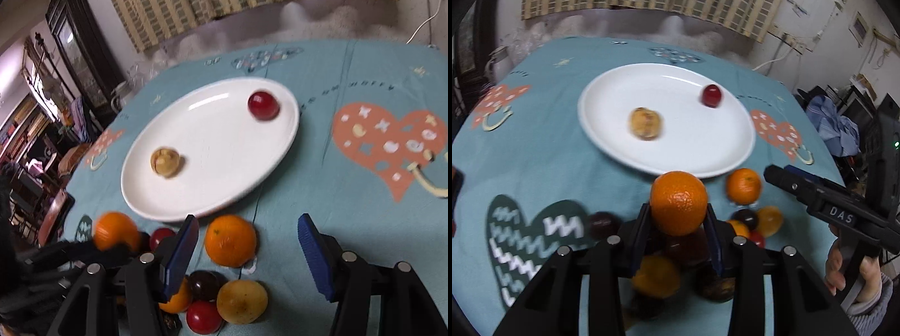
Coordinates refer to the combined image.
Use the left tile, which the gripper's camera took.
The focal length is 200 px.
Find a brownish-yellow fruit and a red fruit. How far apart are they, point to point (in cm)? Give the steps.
Brownish-yellow fruit: at (166, 161), depth ≈ 23.2 cm
Red fruit: at (263, 105), depth ≈ 24.1 cm
Offset across the image ≈ 13.9 cm
Depth offset = 24.1 - 23.2 = 0.9 cm
Straight-line distance = sqrt(offset across the image^2 + depth offset^2) = sqrt(13.9^2 + 0.9^2) = 13.9 cm
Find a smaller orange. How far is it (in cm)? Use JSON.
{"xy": [231, 240], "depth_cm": 14.4}
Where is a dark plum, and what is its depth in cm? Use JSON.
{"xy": [205, 283], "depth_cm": 13.3}
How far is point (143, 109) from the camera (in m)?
0.465
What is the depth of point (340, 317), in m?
0.043
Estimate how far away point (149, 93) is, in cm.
53.2
